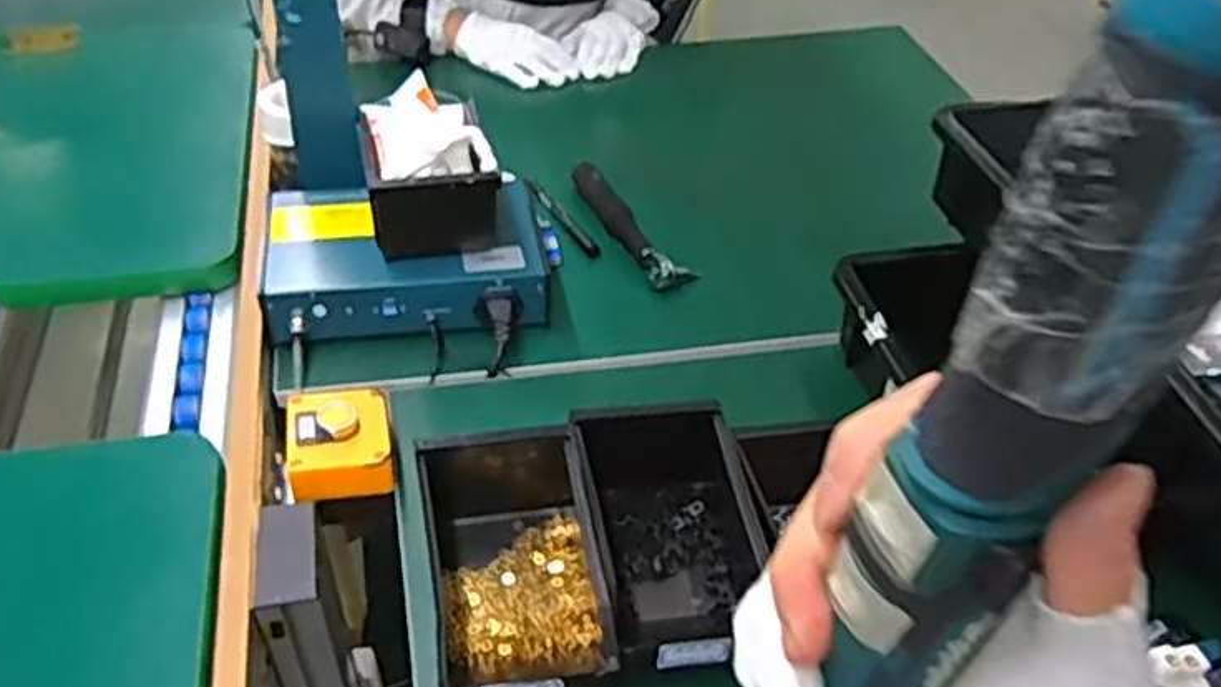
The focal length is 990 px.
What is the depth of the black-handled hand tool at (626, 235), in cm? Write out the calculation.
Edge pixels: (572, 171), (682, 288)
Real span across the line of sight ~ 15.2 cm
Span in pixels = sqrt((682 - 572)**2 + (288 - 171)**2) = 161 px
Depth = focal length * real span / span in pixels = 990 * 15.2 / 161 = 93.5 cm
